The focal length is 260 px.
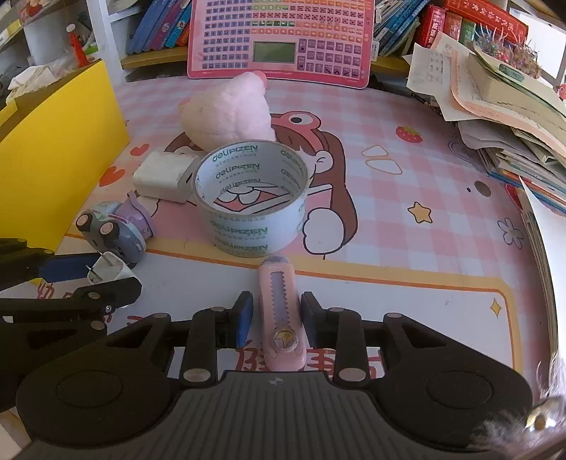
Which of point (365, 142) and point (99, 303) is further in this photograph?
point (365, 142)

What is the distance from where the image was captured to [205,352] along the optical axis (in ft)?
0.216

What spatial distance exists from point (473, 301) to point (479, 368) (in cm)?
15.7

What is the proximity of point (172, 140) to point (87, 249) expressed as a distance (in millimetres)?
161

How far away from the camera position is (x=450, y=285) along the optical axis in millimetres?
171

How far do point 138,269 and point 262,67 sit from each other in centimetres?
36.9

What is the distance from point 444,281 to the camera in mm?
173

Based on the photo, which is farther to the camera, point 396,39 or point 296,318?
point 396,39

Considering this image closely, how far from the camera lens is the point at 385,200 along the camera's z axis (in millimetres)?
222

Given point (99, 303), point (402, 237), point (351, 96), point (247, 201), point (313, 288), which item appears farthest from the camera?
point (351, 96)

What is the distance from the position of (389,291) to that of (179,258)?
6.12 inches

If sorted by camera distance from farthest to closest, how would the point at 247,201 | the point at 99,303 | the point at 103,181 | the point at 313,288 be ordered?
1. the point at 103,181
2. the point at 247,201
3. the point at 313,288
4. the point at 99,303

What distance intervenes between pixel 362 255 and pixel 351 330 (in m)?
0.119

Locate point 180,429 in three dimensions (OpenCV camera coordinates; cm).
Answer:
(-1.8, 3.7, 3.8)

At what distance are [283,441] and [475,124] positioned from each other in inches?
13.57

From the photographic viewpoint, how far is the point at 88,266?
0.493ft

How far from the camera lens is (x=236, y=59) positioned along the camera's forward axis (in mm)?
373

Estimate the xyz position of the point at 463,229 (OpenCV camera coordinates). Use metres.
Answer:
(0.179, -0.005, 0.202)

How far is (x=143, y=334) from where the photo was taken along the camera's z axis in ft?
0.243

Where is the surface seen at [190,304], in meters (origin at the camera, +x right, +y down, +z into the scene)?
(-0.056, 0.047, 0.169)

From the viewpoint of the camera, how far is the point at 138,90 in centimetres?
39.9

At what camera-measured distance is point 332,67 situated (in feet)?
1.165

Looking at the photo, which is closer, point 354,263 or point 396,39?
point 354,263
